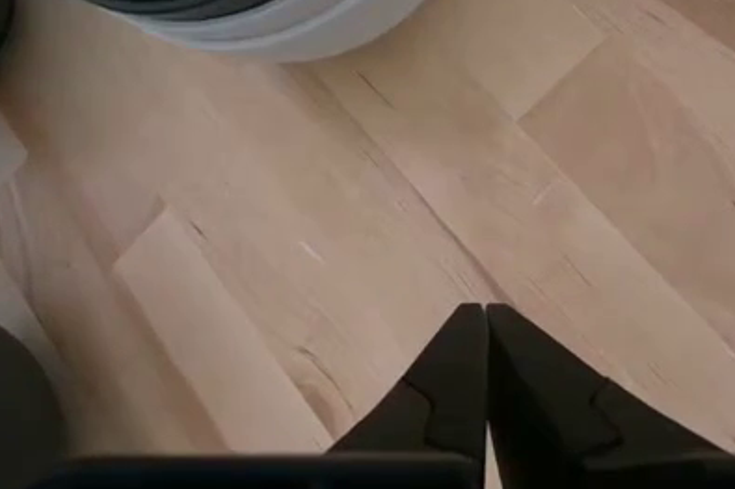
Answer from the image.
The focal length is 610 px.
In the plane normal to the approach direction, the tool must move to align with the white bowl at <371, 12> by 3.2cm to the left and 5.2cm up.
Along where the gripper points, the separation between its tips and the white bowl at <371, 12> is 11.1cm.
